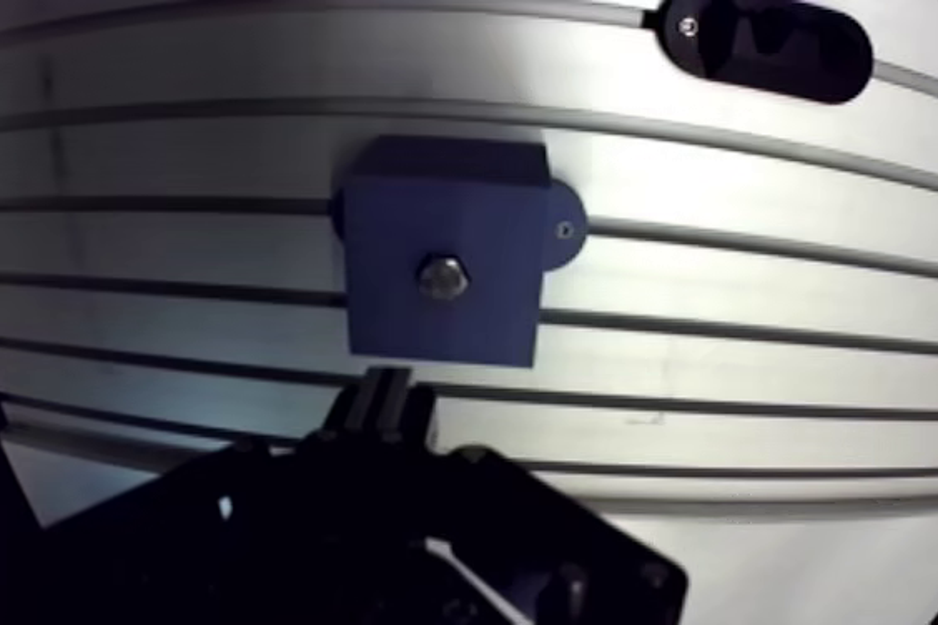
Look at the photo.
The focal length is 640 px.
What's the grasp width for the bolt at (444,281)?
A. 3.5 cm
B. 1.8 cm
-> B
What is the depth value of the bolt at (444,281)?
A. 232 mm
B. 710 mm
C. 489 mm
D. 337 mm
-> A
